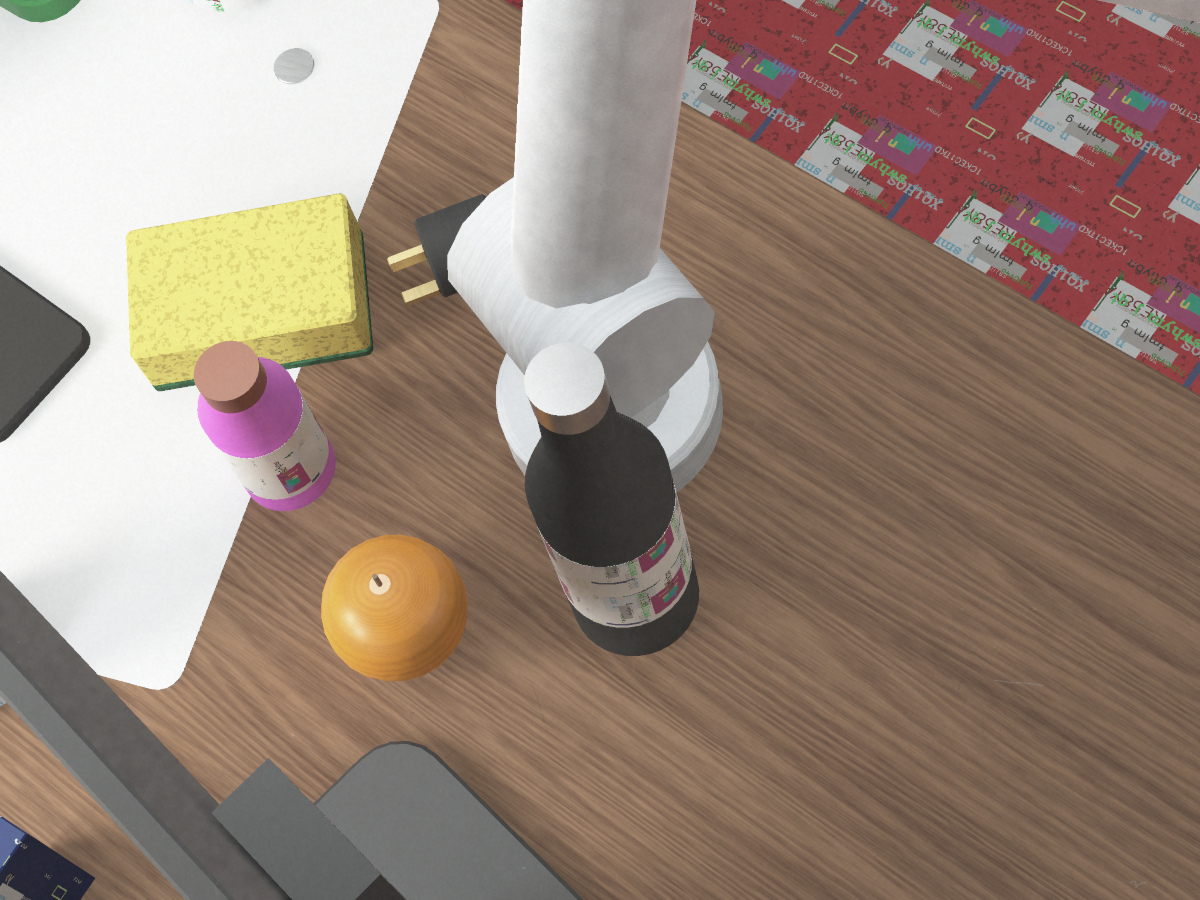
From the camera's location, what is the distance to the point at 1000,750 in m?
0.943

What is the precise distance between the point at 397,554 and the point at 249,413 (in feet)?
0.302

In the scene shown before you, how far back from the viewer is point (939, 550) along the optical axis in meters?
0.985

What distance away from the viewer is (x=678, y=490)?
1009mm

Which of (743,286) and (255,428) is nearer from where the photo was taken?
(255,428)

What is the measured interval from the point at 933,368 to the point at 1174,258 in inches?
41.85

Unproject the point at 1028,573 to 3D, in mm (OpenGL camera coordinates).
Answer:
(196, -57, -975)

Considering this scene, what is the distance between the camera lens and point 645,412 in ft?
3.209

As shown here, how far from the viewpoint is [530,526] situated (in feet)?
3.336

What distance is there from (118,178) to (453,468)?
25.7 cm

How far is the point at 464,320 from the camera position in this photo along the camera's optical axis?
106.8 centimetres

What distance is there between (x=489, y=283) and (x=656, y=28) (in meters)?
0.189

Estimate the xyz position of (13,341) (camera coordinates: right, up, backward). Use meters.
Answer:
(-0.299, 0.055, -1.087)

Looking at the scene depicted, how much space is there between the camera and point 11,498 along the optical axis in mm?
1059

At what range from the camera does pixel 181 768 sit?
0.814 meters

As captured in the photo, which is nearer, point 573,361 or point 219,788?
point 573,361

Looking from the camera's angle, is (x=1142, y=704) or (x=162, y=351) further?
(x=162, y=351)
